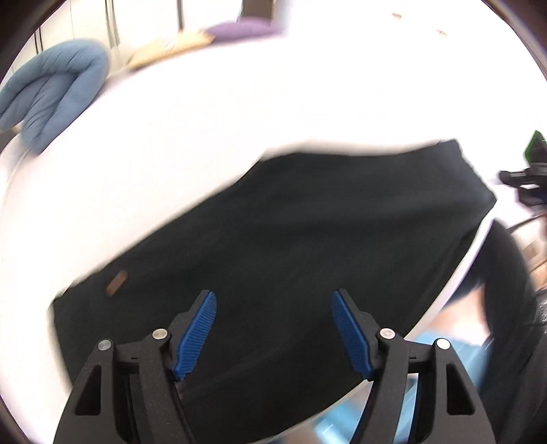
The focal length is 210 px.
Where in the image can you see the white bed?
(239, 119)

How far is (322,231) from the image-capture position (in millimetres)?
206

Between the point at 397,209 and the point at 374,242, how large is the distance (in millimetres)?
52

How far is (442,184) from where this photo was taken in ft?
0.729

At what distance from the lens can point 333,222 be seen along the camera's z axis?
206 millimetres

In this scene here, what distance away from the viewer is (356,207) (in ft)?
0.693

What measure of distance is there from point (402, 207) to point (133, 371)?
0.270 m

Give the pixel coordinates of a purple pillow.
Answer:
[239,27]

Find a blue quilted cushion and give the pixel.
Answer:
(51, 99)

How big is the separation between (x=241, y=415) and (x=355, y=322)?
0.490ft

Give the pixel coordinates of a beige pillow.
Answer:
(168,51)

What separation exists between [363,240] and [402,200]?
0.077 metres

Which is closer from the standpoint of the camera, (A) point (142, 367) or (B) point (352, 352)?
(A) point (142, 367)

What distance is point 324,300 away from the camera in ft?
0.597

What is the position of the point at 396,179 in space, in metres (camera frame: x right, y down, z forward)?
(0.155, -0.071, 0.226)

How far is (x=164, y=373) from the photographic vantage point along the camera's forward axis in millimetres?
49

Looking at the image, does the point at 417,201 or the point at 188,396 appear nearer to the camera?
the point at 188,396

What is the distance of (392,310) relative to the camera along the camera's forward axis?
172 millimetres

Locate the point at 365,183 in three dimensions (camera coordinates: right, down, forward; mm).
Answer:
(108, -61, 224)

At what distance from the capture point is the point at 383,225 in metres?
0.204

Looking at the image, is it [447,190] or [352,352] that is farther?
[447,190]
